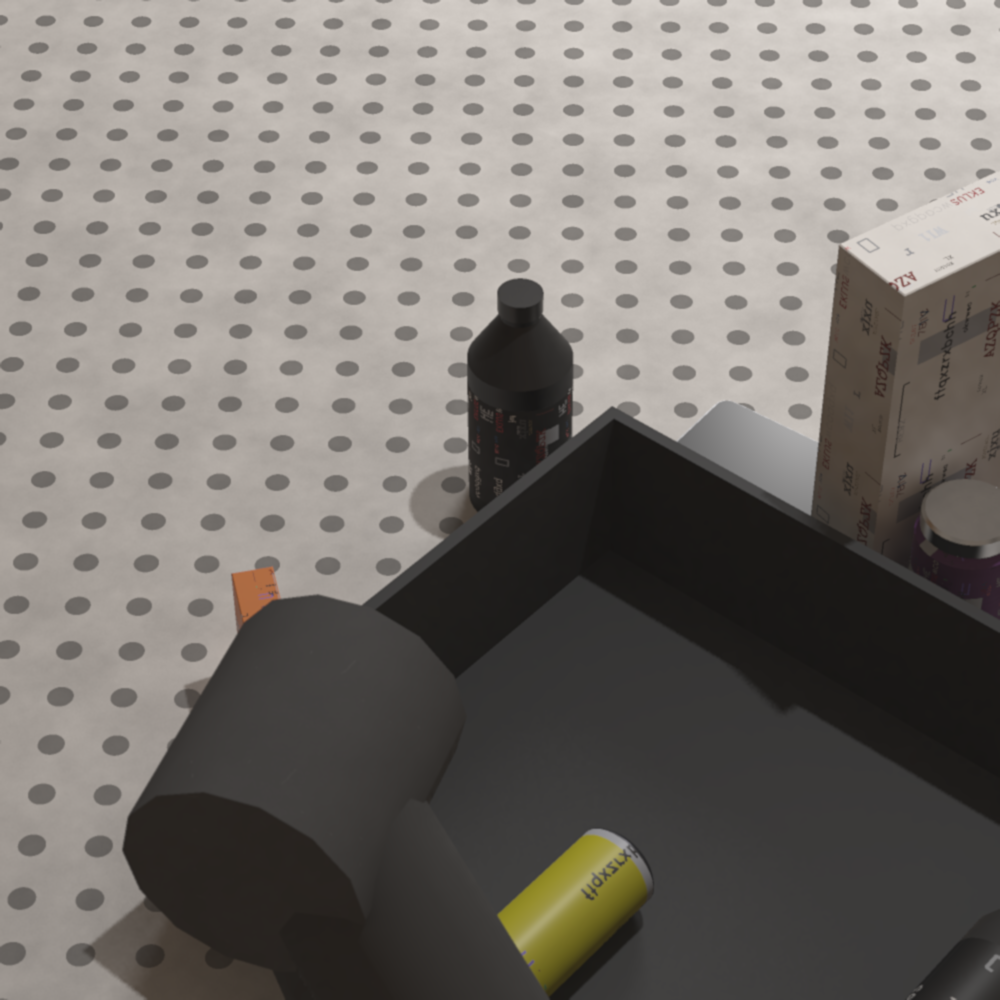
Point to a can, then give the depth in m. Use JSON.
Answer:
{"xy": [578, 904], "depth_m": 1.529}

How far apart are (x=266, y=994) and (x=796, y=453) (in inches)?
22.09

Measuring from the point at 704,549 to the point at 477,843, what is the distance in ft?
0.829

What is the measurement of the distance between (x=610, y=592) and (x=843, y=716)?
18.0cm

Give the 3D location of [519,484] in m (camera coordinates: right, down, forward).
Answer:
(0.012, -0.010, 1.683)

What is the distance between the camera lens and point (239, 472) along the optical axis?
1.869m

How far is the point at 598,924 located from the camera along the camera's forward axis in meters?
1.533

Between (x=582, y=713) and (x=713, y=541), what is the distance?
0.456 ft

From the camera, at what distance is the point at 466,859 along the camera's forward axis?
1617mm

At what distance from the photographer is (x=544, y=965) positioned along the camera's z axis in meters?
1.507

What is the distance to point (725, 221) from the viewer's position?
2073mm

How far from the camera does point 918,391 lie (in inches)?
63.42

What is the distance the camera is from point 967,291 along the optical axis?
1580mm

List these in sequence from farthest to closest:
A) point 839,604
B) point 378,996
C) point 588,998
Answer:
point 839,604 → point 588,998 → point 378,996

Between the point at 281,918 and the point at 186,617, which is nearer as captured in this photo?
the point at 281,918

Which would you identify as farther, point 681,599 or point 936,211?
point 681,599

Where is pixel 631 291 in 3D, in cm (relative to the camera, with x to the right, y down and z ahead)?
(9.7, -15.5, 201.2)

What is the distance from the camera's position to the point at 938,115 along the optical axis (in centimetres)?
217.3
